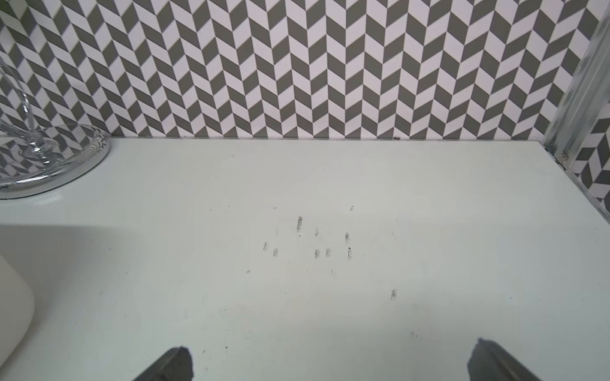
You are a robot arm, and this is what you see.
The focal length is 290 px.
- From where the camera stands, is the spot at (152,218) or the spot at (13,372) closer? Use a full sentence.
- Of the two, the spot at (152,218) and the spot at (13,372), the one nearest the camera is the spot at (13,372).
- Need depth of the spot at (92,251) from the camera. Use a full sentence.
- The camera sees the spot at (92,251) at a depth of 0.285m.
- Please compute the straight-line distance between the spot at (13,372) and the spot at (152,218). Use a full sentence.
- Measured point to point, the spot at (13,372) and the spot at (152,218) are 0.150m apart.
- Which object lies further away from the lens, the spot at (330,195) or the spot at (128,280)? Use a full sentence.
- Between the spot at (128,280) and the spot at (330,195), the one that lies farther from the camera is the spot at (330,195).
